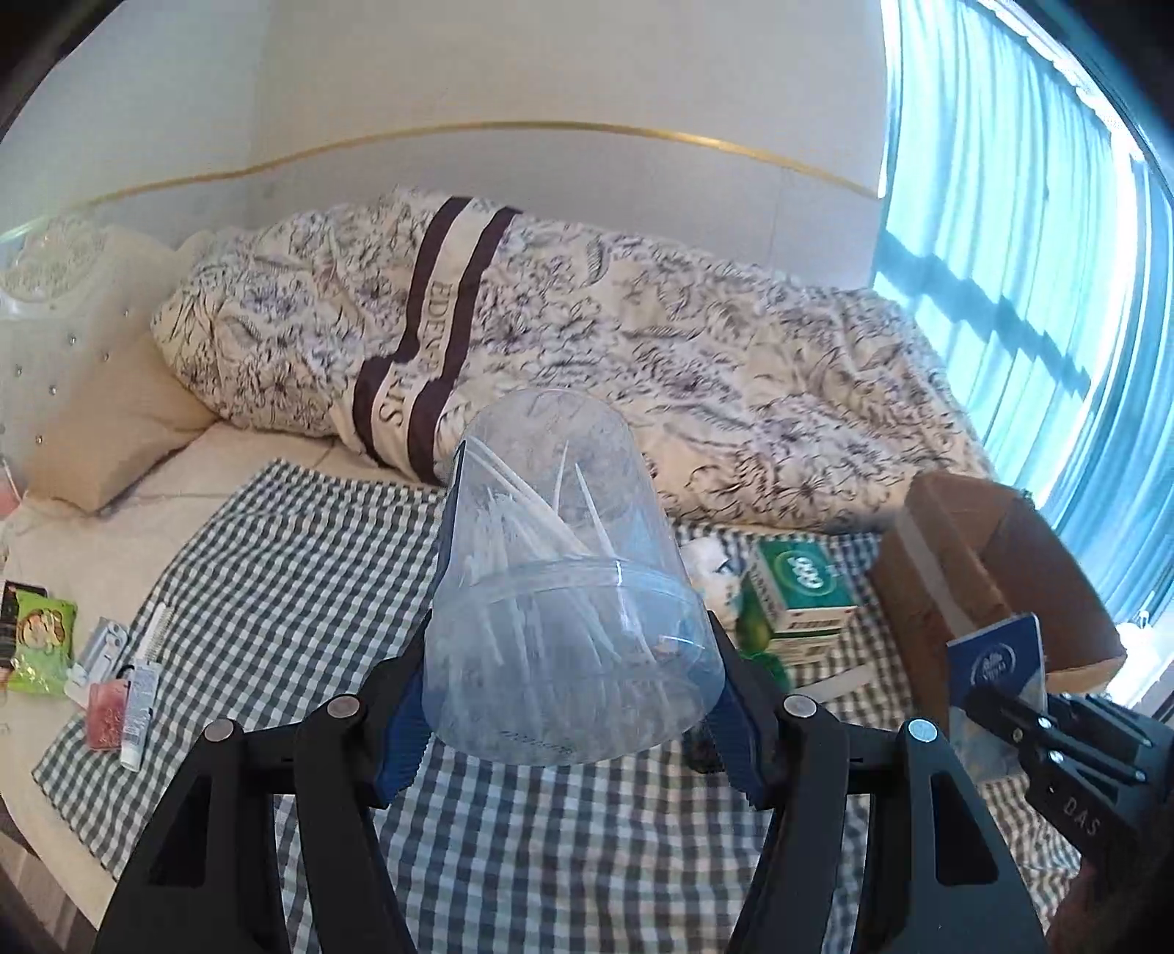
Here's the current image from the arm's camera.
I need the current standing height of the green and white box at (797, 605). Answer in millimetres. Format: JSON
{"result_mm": 78}
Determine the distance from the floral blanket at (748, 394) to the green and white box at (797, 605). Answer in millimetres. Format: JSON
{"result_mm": 380}
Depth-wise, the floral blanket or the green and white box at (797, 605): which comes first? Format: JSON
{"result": "green and white box"}
